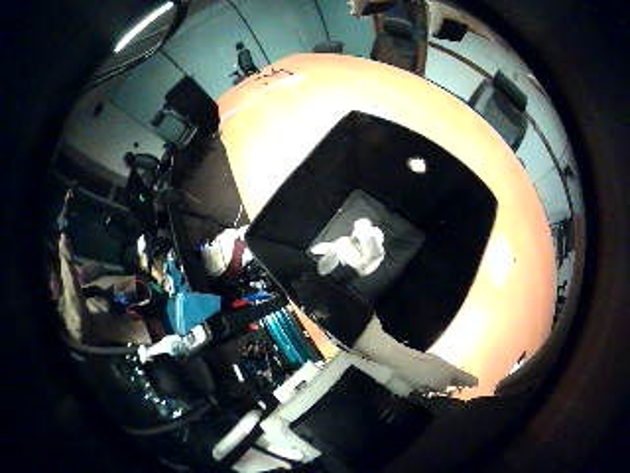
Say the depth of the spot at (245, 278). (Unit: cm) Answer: 103.5
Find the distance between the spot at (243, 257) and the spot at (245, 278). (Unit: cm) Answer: 16.8
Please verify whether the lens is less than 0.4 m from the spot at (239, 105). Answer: no
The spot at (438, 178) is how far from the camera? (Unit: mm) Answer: 200
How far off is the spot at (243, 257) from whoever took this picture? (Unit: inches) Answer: 41.9
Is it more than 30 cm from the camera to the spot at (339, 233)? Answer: yes
